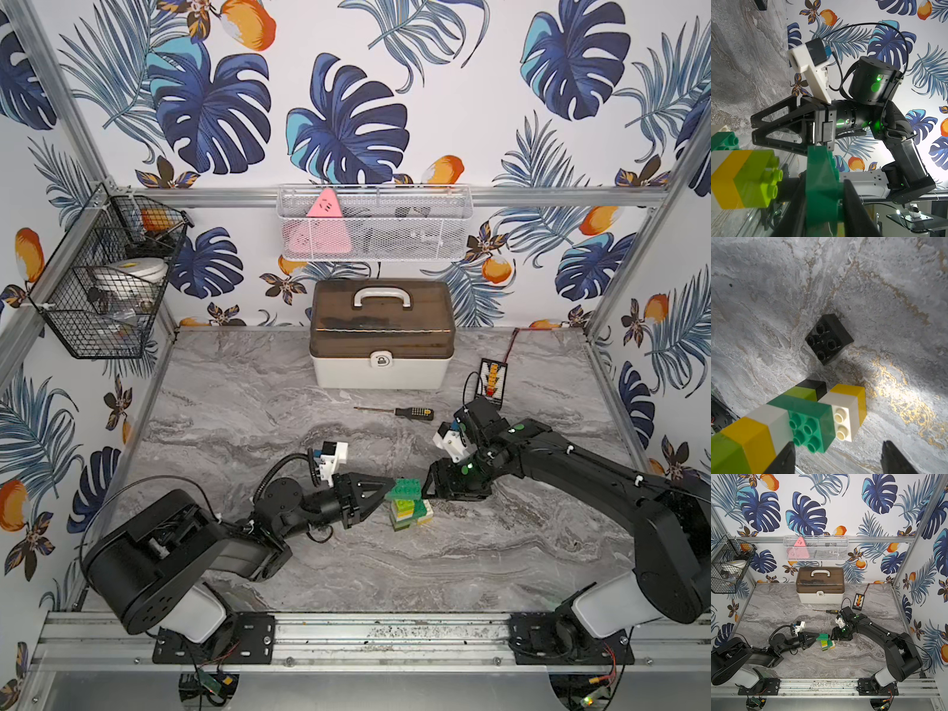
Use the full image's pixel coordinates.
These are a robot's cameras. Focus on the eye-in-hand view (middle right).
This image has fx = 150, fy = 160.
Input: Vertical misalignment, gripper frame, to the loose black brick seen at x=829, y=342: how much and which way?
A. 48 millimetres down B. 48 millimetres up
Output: B
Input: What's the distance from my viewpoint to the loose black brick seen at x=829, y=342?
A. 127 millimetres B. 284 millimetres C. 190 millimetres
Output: A
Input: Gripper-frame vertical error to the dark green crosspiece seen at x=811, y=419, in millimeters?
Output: 4 millimetres up.
